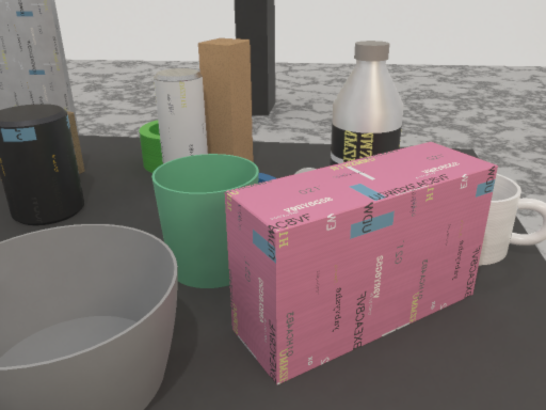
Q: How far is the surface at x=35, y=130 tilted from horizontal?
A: 89 deg
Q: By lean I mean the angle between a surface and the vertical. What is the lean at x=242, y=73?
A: 0 deg
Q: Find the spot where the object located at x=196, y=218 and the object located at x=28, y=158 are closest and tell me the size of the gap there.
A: 13.8 cm
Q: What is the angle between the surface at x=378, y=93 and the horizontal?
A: 61 deg
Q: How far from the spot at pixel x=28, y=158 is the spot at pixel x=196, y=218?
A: 21.1 cm
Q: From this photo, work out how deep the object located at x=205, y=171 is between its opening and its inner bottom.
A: 8.0 cm
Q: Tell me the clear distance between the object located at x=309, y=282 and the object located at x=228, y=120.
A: 25.2 cm
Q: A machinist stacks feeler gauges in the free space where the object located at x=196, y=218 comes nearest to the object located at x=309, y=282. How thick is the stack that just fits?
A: 1.6 cm
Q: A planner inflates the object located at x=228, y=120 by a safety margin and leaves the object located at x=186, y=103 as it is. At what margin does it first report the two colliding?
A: 1.2 cm
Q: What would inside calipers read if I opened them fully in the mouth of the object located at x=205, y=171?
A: 8.3 cm
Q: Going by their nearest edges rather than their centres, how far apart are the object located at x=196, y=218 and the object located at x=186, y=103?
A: 11.7 cm
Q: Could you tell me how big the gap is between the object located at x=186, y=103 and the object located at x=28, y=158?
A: 9.4 cm
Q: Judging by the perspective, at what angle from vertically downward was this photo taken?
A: 64 deg
